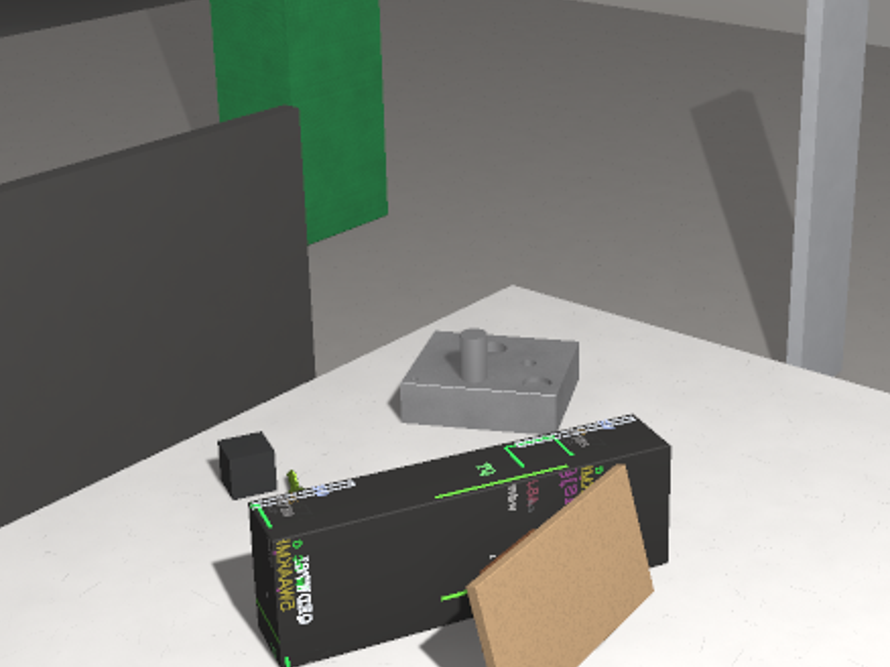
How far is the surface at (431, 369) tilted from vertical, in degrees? Approximately 90°
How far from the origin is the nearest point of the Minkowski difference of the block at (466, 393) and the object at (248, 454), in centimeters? Approximately 11.1 cm
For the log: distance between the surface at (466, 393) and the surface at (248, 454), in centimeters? Approximately 16.5 cm
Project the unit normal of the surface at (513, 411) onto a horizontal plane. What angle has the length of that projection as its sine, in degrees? Approximately 90°
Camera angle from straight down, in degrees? Approximately 66°
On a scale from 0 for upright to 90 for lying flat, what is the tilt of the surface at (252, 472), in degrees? Approximately 0°
